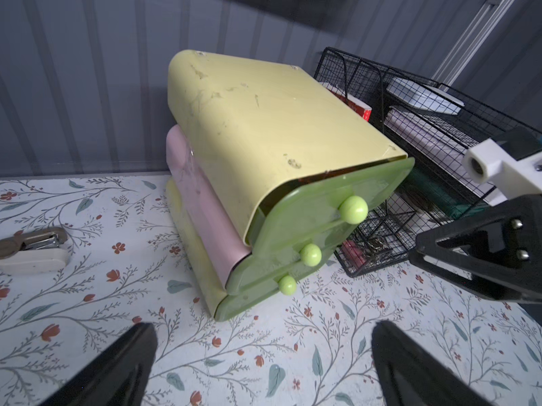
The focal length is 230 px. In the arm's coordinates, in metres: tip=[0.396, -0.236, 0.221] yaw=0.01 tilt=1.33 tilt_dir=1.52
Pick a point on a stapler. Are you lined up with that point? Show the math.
Stapler: pixel (29, 252)
Going straight down, the gripper lands: below the image
Gap right in the image ≈ -0.230 m
Gap up in the image ≈ 0.122 m
Image right, in the arm's axes = (cos(yaw), sin(yaw)) = (cos(0.01), sin(0.01)) = (1.000, 0.010)
Image up, in the arm's axes = (-sin(yaw), cos(yaw)) = (-0.010, 1.000)
Move = gap right * image right + gap up * image up = -0.230 * (1.000, 0.010) + 0.122 * (-0.010, 1.000) = (-0.231, 0.120) m
New position = tip + move = (0.396, -0.236) + (-0.231, 0.120) = (0.165, -0.116) m
Distance to move = sqrt((-0.231)^2 + 0.120^2) = 0.260 m
Lined up (within 0.02 m)? 0.260 >= 0.02, so no
